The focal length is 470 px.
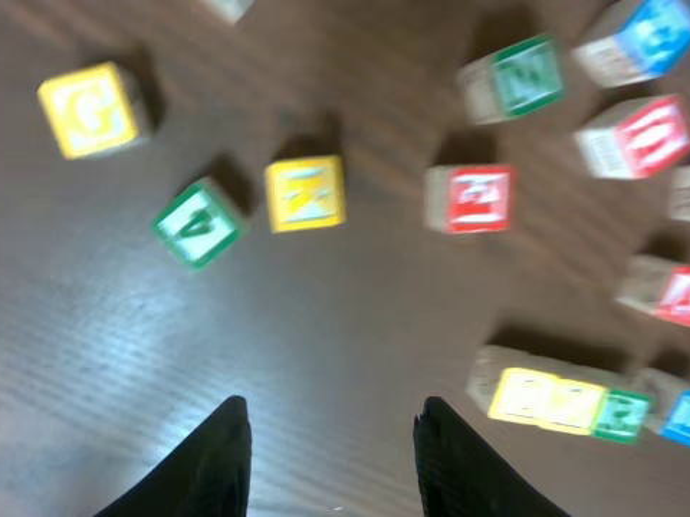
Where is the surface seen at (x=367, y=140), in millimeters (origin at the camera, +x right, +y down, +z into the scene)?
(11, -60, 236)

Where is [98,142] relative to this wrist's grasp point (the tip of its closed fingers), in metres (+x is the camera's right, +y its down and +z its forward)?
(-0.098, -0.082, 0.093)

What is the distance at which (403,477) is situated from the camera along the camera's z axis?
0.284 metres

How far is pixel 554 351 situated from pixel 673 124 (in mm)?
135

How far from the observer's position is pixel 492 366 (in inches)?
10.23

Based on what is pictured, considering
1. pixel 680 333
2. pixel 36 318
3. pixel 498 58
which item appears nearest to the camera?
pixel 498 58

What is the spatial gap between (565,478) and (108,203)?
1.045 ft

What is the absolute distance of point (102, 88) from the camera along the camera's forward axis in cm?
18.4

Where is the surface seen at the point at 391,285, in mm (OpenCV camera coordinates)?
(25, 14, 255)

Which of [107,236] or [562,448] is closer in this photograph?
[107,236]

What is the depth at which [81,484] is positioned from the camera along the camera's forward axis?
0.823 feet

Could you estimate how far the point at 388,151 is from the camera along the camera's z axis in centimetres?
23.9

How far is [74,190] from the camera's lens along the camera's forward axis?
0.716 feet

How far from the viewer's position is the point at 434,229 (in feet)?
0.825

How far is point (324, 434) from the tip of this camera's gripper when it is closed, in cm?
18.6

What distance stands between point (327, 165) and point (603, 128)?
14.1cm

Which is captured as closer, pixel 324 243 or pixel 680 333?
pixel 324 243

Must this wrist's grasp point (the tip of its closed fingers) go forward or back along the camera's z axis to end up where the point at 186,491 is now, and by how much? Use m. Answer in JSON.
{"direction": "back", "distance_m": 0.037}

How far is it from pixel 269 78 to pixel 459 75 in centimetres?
9.5

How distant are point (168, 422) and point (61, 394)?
0.188ft

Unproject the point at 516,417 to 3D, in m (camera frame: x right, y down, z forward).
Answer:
(0.091, 0.085, 0.250)

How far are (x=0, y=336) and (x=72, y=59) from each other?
0.141 metres

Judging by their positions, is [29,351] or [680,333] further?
[680,333]

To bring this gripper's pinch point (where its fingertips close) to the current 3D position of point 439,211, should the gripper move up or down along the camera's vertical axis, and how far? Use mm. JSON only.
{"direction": "up", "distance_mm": 57}

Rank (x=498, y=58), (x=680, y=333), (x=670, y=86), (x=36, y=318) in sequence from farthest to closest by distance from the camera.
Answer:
(x=680, y=333), (x=670, y=86), (x=36, y=318), (x=498, y=58)

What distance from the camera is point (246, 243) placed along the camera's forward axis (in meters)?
0.237

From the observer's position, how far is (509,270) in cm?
26.4
